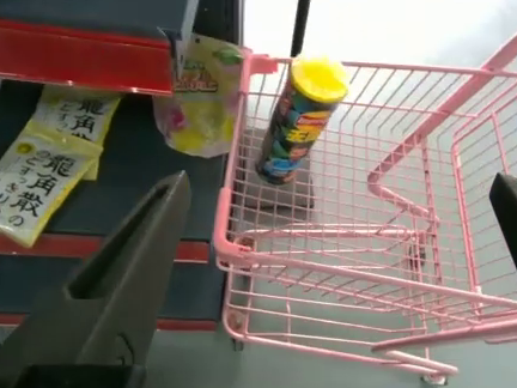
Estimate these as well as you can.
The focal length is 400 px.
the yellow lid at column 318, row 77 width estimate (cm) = 6.0
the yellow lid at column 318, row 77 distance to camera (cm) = 42.7
